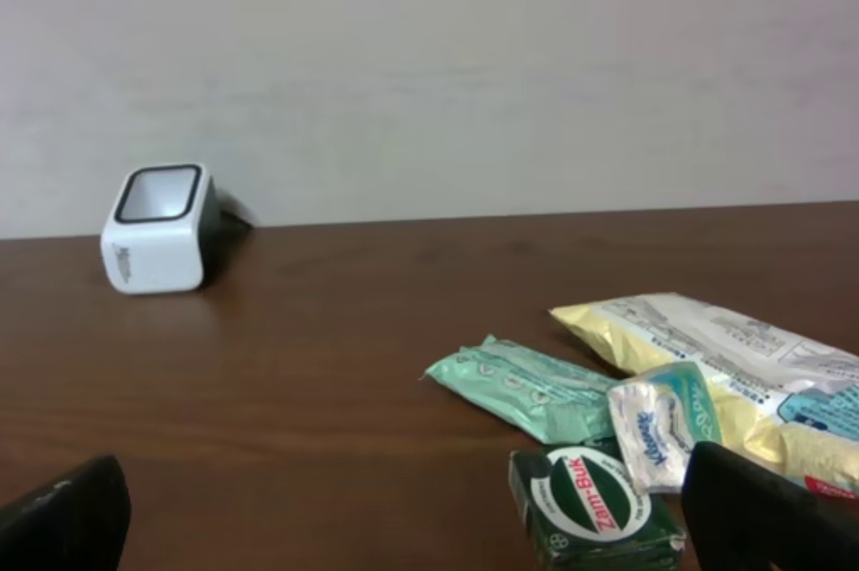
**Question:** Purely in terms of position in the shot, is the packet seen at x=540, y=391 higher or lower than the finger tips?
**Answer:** Higher.

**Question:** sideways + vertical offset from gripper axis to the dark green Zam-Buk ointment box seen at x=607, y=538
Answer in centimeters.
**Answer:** Right: 9.4 centimeters, down: 12.5 centimeters.

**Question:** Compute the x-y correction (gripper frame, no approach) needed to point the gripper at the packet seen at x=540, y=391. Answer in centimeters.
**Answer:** Right: 8.3 centimeters, down: 10.7 centimeters.

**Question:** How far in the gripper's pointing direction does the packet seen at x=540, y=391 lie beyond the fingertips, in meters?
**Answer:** 0.195 meters.

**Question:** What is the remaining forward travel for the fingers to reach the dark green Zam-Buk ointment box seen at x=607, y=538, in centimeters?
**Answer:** 10.6 centimeters.

